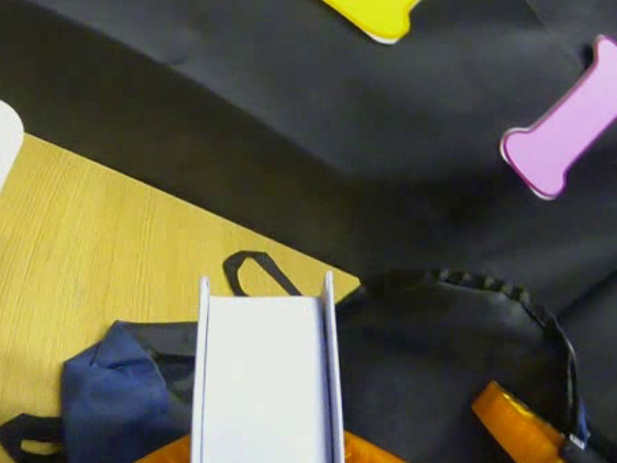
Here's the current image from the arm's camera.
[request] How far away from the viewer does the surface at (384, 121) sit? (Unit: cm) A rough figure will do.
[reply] 52cm
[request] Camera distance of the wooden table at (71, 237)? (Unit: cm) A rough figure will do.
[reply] 41cm
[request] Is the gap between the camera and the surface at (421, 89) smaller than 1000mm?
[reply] yes
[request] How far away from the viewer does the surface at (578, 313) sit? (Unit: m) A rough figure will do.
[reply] 0.67m
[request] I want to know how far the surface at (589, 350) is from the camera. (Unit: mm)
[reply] 691mm
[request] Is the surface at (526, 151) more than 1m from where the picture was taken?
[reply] no
